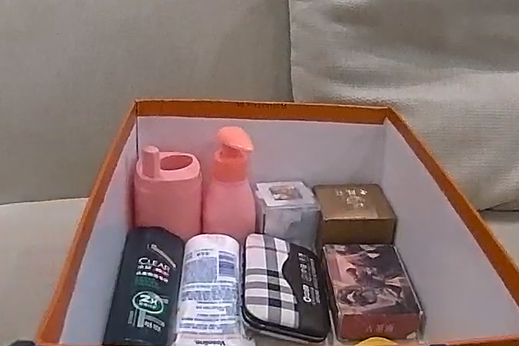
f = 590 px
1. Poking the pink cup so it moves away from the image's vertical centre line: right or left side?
Right.
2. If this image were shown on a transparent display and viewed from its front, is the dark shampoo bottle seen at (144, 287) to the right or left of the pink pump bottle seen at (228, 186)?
Left.
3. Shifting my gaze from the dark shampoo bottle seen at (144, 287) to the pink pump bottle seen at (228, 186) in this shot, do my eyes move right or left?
Right.
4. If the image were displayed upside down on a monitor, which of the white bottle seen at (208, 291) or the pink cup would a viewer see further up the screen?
The white bottle.
